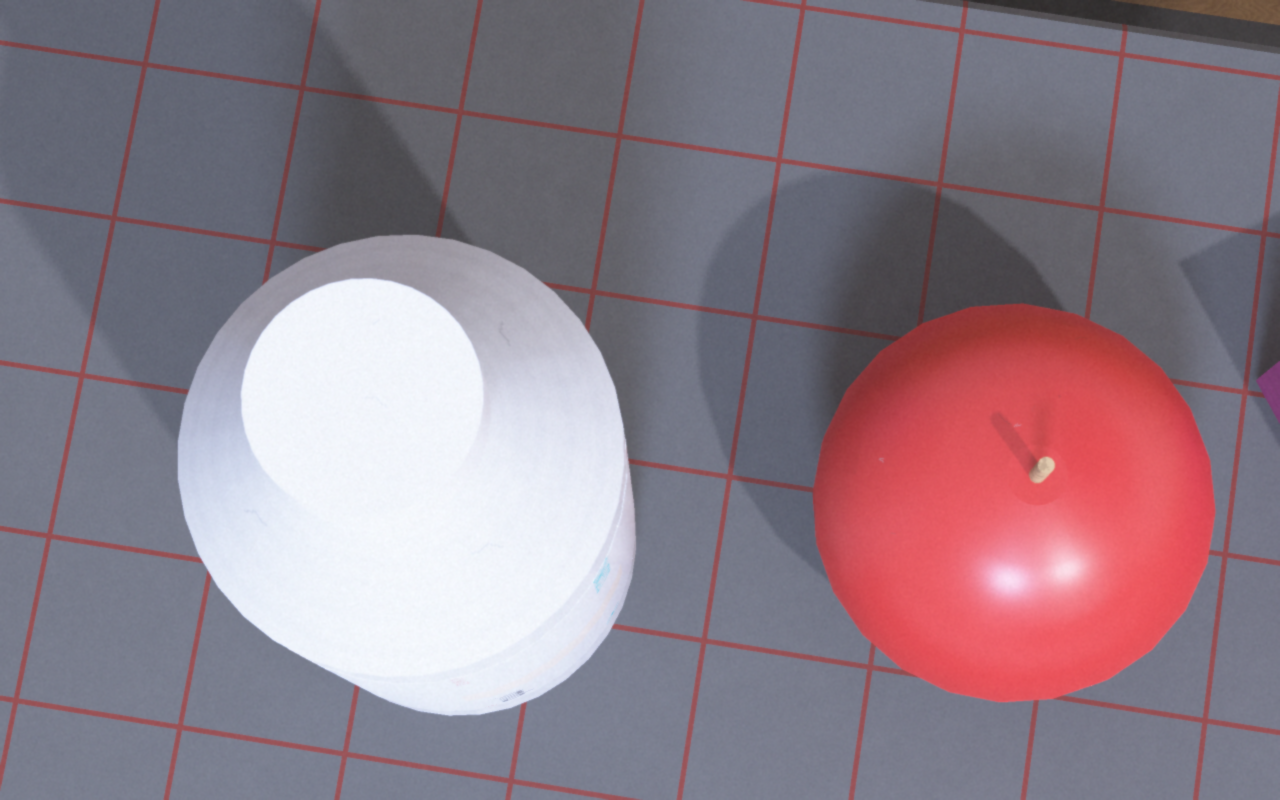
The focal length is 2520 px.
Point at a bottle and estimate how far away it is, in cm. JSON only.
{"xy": [413, 473], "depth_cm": 31.1}
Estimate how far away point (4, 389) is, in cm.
46.0
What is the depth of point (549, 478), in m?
0.340
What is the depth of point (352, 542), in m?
0.329
